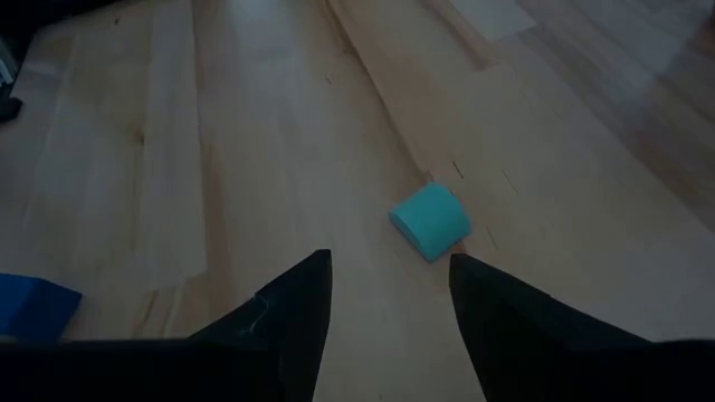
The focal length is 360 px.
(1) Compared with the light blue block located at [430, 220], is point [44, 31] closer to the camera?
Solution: no
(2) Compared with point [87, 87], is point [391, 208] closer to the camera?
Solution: yes
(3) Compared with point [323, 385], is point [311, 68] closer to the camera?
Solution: no
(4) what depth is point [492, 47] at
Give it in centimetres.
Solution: The camera is 27.2 centimetres from point [492, 47].
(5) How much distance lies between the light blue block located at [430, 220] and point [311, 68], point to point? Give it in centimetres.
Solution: 18.3 centimetres or so.
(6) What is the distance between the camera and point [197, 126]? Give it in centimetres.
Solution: It's about 28.7 centimetres away.
